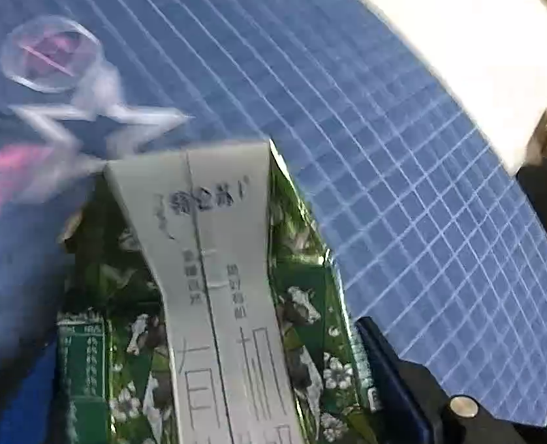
<question>What depth does the camera see the spot at pixel (517, 52) at? Answer in a sentence.</question>
<answer>The camera's distance to the spot at pixel (517, 52) comes out to 131.9cm.</answer>
<question>Please report the distance between the lens and the crushed green-and-white milk carton at (231, 382). Answer in a sentence.</question>
<answer>In camera coordinates, the crushed green-and-white milk carton at (231, 382) has a depth of 8.6cm.</answer>
<question>quick check: the spot at pixel (277, 29) or the spot at pixel (536, 54) closer to cam? Answer in a sentence.</question>
<answer>Of the spot at pixel (277, 29) and the spot at pixel (536, 54), the shallower in depth is the spot at pixel (277, 29).</answer>
<question>Estimate how far from the lens the spot at pixel (489, 10) is. Tell me briefly.</question>
<answer>The spot at pixel (489, 10) is at a depth of 137.2cm.</answer>
